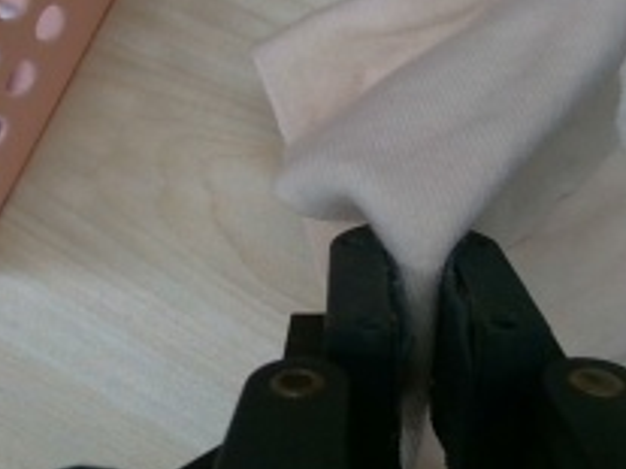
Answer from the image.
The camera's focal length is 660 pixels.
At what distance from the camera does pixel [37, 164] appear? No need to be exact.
Somewhere near 18 cm.
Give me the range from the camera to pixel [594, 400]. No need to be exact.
7 cm from the camera.
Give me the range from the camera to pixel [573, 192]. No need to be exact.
16 cm.
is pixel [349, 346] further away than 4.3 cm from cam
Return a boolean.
True
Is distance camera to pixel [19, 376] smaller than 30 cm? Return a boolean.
True
